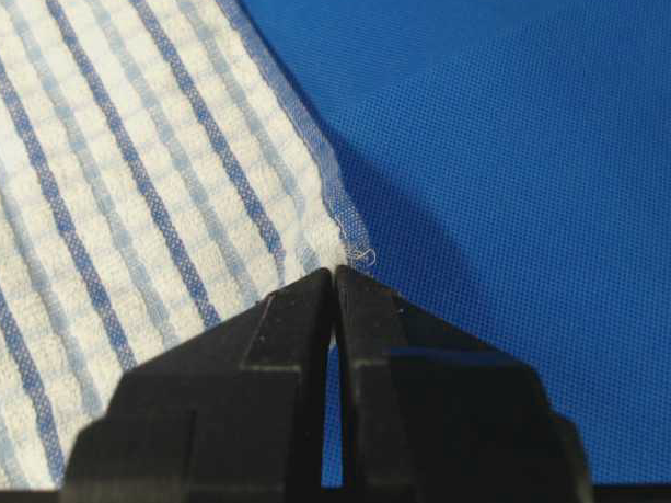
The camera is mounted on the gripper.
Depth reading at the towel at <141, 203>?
About 0.204 metres
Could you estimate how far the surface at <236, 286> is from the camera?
About 0.197 metres
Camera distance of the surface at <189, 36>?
About 0.223 metres
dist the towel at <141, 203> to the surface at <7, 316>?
About 0.048 metres
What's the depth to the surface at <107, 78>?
About 0.219 metres
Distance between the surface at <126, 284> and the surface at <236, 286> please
About 0.031 metres
